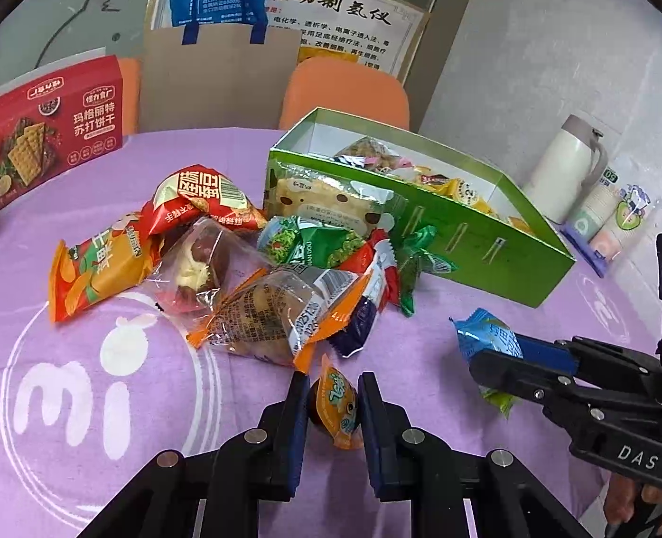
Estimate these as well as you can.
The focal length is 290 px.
Is the spot at pixel (570, 279) located more distant from the camera compared to the spot at pixel (539, 386)? yes
Is the spot at pixel (336, 483) located more distant from the camera compared to the spot at pixel (477, 271)? no
Is the spot at pixel (334, 266) located more distant from the camera compared to the spot at pixel (416, 466)? yes
